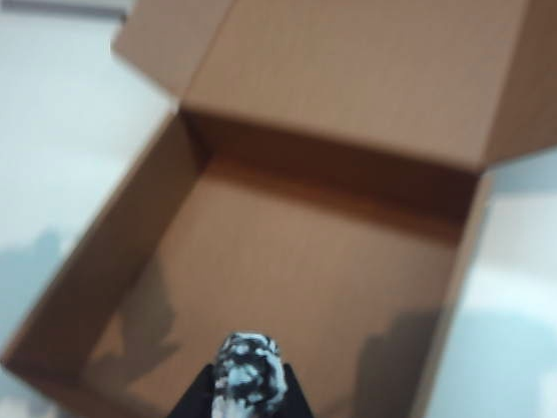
Q1. Of point [104, 87] and point [259, 186], which lies nearer to the camera?
A1. point [259, 186]

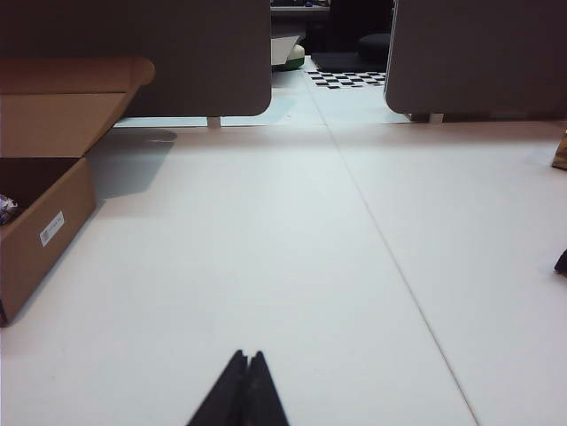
Q2. Of point [360, 52] and point [519, 13], which lies nearer to the camera?
A2. point [519, 13]

